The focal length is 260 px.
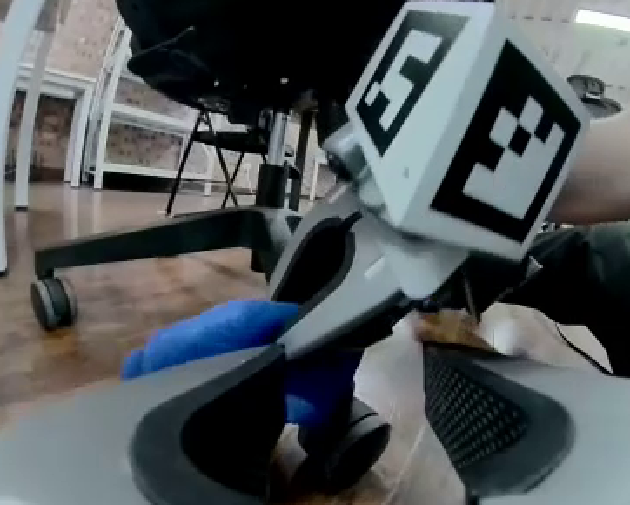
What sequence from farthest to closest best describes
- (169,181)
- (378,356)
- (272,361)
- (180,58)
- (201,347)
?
1. (169,181)
2. (378,356)
3. (180,58)
4. (201,347)
5. (272,361)

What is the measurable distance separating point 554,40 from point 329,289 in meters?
4.728

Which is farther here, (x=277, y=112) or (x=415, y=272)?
(x=277, y=112)

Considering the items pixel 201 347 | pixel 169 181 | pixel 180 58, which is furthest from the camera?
pixel 169 181

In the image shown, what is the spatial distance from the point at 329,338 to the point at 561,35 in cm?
469.7

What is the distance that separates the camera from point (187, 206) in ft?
4.963

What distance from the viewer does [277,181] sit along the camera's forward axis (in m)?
0.416

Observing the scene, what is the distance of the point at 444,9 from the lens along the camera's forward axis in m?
0.064

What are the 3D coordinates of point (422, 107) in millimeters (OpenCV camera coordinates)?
(35, -48, 73)

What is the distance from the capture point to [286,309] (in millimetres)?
157

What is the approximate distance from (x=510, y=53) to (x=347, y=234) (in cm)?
10.8

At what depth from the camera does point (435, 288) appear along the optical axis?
0.098 meters

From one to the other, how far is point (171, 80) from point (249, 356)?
1.598 feet

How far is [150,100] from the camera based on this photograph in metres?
2.142

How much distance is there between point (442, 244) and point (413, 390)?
0.259m

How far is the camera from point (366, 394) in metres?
0.278

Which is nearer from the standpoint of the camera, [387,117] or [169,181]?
[387,117]

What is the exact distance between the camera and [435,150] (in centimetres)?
6.8

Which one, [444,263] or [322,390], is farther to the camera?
[322,390]

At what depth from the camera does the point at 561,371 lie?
0.039 m

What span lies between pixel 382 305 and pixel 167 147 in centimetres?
299.0

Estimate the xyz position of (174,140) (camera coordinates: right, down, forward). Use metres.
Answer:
(-1.489, -1.120, 2.462)

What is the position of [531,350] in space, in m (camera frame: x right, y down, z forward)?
(0.363, 0.184, 0.355)
